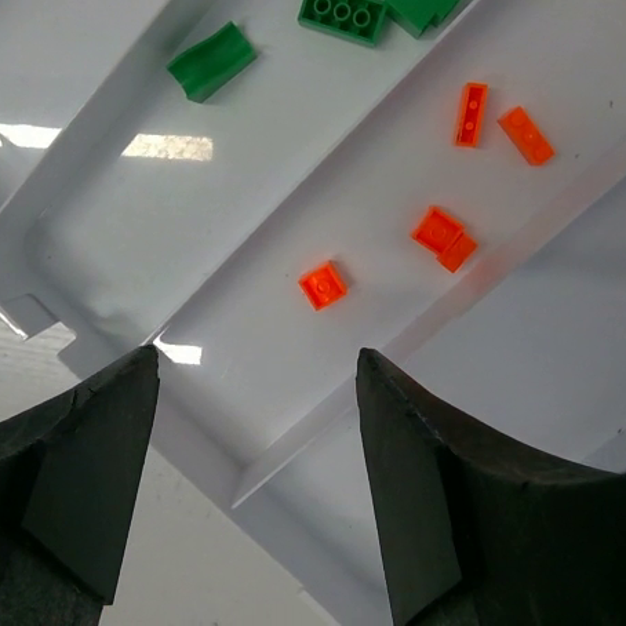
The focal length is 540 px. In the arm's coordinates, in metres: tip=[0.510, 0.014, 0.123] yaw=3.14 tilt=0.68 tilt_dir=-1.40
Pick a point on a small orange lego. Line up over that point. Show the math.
Small orange lego: pixel (323, 284)
Spot straight below the gripper: (295, 287)
Offset right in the picture: about 0.013 m
Offset up in the picture: about 0.002 m
Picture right, in the arm's axes = (cos(yaw), sin(yaw)) = (cos(3.14), sin(3.14)) = (-1.000, 0.002)
Picture up, in the arm's axes = (-sin(yaw), cos(yaw)) = (-0.002, -1.000)
Move = offset right * picture right + offset up * picture up = 0.013 * (-1.000, 0.002) + 0.002 * (-0.002, -1.000) = (-0.013, -0.002) m
New position = tip + move = (0.510, 0.014) + (-0.013, -0.002) = (0.497, 0.012) m
Distance to move = sqrt((-0.013)^2 + (-0.002)^2) = 0.013 m
Lined up before the move (within 0.02 m)? 0.013 < 0.02, so yes
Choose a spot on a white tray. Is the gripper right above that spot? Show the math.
White tray: pixel (32, 119)
Spot straight below the gripper: (295, 287)
Offset right in the picture: about -0.121 m
Offset up in the picture: about 0.075 m
Picture right, in the arm's axes = (cos(yaw), sin(yaw)) = (cos(3.14), sin(3.14)) = (-1.000, 0.002)
Picture up, in the arm's axes = (-sin(yaw), cos(yaw)) = (-0.002, -1.000)
Move = offset right * picture right + offset up * picture up = -0.121 * (-1.000, 0.002) + 0.075 * (-0.002, -1.000) = (0.121, -0.075) m
New position = tip + move = (0.510, 0.014) + (0.121, -0.075) = (0.631, -0.061) m
Distance to move = sqrt(0.121^2 + (-0.075)^2) = 0.142 m
Lined up (within 0.02 m)? 0.142 >= 0.02, so no
